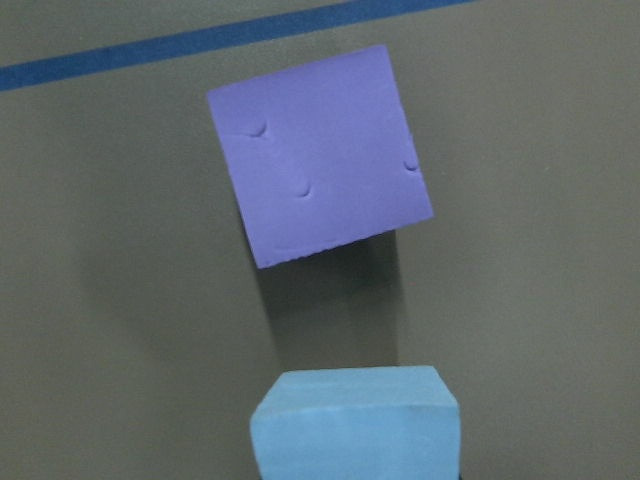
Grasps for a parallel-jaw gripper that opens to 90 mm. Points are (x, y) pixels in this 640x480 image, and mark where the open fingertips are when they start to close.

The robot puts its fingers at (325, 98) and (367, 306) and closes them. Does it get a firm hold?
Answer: No

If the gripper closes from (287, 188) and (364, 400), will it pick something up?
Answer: No

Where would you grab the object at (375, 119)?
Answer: [[211, 195], [418, 137]]

